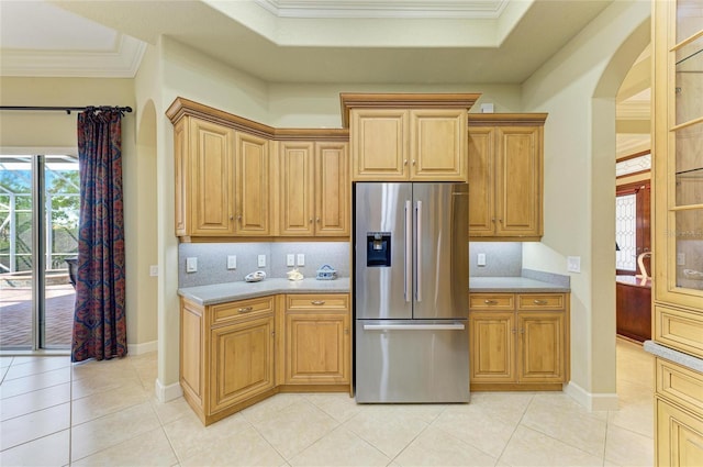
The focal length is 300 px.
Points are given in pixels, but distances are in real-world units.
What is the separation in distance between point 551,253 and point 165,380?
11.9 feet

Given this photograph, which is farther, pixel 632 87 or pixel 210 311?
pixel 632 87

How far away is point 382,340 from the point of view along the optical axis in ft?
8.13

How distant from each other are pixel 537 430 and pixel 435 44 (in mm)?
3239

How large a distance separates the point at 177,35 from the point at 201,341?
2540mm

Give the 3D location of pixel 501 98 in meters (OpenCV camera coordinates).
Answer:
(1.68, -1.51, 3.33)

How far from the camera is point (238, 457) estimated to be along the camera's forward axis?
74.0 inches

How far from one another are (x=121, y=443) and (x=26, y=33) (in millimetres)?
3953

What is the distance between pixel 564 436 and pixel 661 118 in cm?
206

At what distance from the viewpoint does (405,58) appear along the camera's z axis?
2.89m

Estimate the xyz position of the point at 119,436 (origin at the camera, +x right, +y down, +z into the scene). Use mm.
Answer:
(-1622, 1419, 2080)

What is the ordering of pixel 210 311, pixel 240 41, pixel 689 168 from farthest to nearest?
pixel 240 41
pixel 210 311
pixel 689 168

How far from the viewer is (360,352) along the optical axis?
8.18 ft

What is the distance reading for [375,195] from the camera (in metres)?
2.47

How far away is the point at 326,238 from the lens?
3090 mm

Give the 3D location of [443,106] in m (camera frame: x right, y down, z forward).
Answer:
(0.77, -1.08, 2.51)

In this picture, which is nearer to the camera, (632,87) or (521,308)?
(521,308)

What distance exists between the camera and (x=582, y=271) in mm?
2471

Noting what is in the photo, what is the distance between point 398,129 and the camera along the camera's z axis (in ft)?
8.32

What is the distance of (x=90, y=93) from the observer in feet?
11.1

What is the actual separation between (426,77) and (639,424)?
3.50m

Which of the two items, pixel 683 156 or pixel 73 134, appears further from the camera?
pixel 73 134

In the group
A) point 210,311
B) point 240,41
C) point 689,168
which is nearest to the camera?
point 689,168
